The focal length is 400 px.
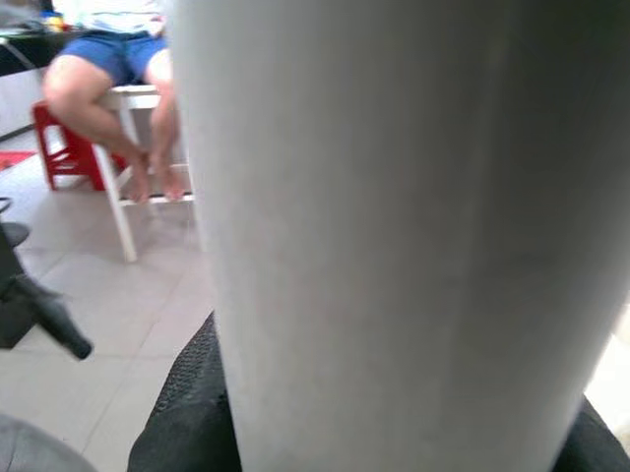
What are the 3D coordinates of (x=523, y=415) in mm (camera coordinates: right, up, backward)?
(34, -30, -63)

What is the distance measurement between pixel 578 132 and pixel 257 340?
0.052 m

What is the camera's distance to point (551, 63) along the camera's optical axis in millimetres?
44

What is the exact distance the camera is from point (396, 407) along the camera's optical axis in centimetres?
6.3

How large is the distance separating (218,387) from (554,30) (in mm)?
70

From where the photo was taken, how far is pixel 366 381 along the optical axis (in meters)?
0.061

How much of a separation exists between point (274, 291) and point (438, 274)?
2.3cm

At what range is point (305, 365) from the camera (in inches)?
2.41

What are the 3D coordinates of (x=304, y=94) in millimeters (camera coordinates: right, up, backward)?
(-1, 16, -48)

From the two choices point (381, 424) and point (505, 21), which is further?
point (381, 424)

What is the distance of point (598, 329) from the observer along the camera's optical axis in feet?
0.193

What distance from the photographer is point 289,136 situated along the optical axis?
5.0 centimetres

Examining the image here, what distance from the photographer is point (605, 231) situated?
0.170ft

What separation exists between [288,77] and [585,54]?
0.034 m

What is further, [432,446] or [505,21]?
[432,446]

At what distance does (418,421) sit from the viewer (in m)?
0.064

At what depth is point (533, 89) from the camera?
0.147 feet

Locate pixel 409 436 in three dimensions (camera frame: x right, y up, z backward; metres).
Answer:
(0.016, -0.034, -0.066)

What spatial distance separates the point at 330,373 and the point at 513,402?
0.029 metres

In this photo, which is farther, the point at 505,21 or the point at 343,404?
the point at 343,404
